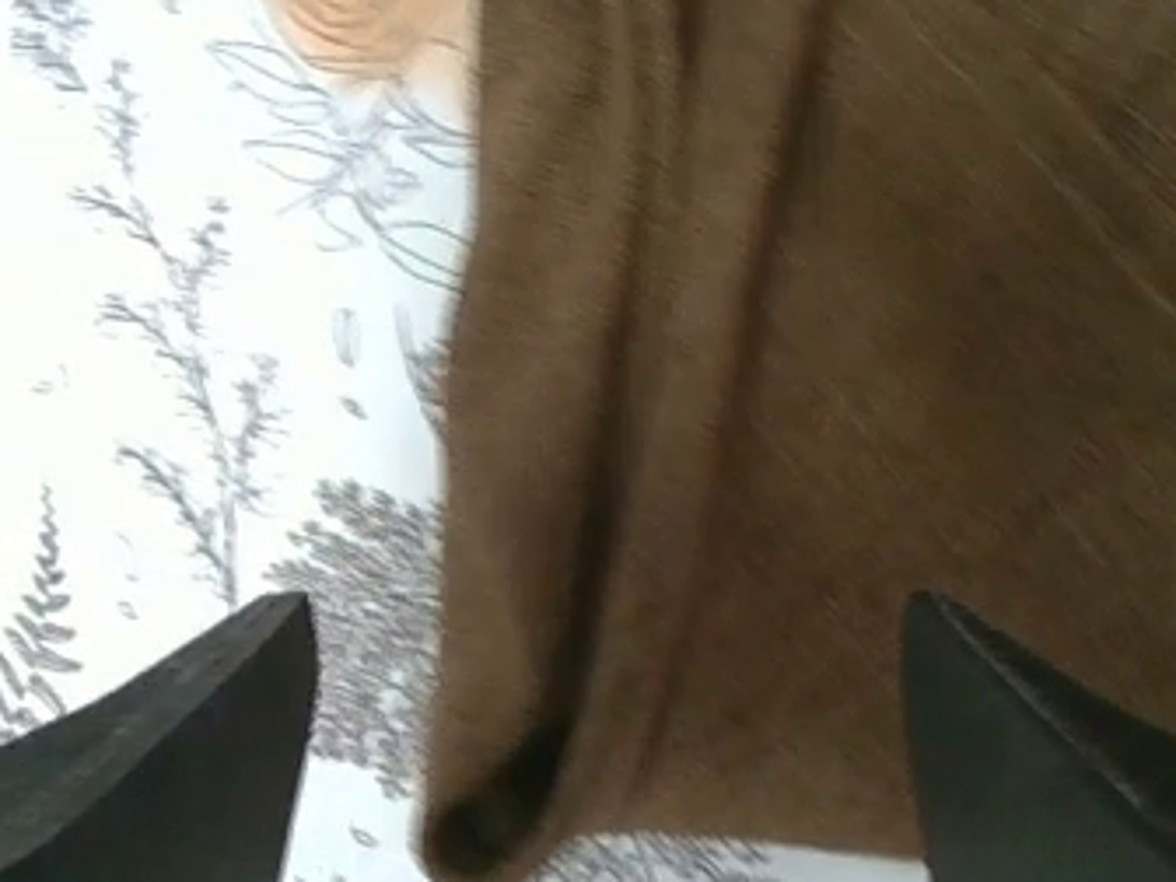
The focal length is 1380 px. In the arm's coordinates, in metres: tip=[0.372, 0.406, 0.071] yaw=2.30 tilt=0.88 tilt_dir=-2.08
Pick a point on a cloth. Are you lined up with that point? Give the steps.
Cloth: pixel (1142, 204)
Where the gripper would land, going straight down: (734, 568)
Error right in the picture ≈ 0.053 m
Error up in the picture ≈ 0.048 m
Picture right, in the arm's axes = (cos(yaw), sin(yaw)) = (cos(2.30), sin(2.30)) = (-0.666, 0.746)
Picture up, in the arm's axes = (-sin(yaw), cos(yaw)) = (-0.746, -0.666)
Move = error right × picture right + error up × picture up = 0.053 × (-0.666, 0.746) + 0.048 × (-0.746, -0.666) = (-0.071, 0.008) m
Target = tip + move = (0.372, 0.406) + (-0.071, 0.008) = (0.301, 0.414) m
Distance to move = √((-0.071)² + 0.008²) = 0.071 m
Lined up (within 0.02 m)? 0.071 ≥ 0.02, so no
